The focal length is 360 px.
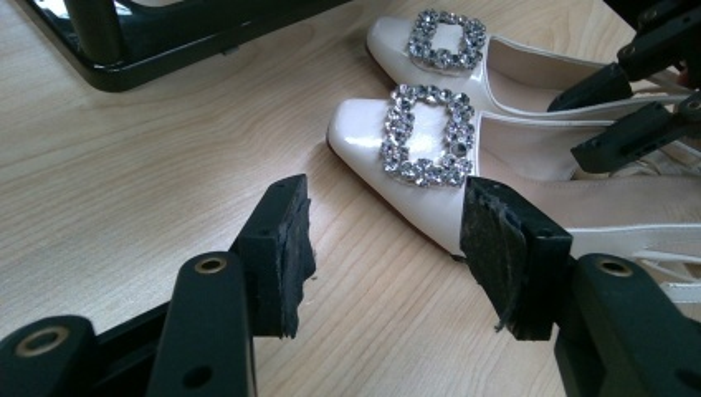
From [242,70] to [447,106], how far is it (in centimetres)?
11.3

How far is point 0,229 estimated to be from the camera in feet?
0.43

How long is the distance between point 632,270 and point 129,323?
95 millimetres

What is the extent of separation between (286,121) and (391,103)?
5.8cm

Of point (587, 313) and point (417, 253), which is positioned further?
point (417, 253)

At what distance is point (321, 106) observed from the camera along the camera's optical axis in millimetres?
206

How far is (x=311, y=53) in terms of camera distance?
0.22 m

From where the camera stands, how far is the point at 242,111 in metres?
0.19

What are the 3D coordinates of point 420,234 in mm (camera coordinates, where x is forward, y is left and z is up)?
(193, -38, -19)

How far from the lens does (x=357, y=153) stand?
0.548ft

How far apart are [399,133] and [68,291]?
14.5 cm

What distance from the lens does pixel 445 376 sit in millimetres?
164

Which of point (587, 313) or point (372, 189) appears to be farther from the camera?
point (372, 189)

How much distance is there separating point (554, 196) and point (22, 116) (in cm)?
26.5

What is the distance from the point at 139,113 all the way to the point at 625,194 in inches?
9.83

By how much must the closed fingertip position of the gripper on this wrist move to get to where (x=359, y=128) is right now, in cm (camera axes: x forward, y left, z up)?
(5.7, 0.6, 3.5)

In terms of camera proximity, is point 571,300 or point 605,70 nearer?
point 571,300

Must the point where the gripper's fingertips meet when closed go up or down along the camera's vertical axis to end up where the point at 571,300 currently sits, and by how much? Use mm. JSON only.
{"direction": "down", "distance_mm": 18}

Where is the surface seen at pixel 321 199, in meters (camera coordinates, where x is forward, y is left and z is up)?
(0.181, 0.015, 0.000)

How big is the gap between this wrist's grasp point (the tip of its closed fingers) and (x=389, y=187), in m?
0.06

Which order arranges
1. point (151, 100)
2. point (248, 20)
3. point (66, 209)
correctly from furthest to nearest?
point (248, 20) > point (151, 100) > point (66, 209)

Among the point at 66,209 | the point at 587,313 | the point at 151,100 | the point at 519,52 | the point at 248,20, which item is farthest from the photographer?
the point at 519,52

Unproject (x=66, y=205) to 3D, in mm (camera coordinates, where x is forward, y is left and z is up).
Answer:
(140, 112, -3)

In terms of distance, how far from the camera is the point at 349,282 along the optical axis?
0.550 feet

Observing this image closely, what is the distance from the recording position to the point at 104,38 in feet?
0.49

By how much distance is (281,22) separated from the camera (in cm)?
21.9

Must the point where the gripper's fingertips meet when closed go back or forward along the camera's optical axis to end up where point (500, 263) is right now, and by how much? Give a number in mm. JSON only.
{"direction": "back", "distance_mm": 27}
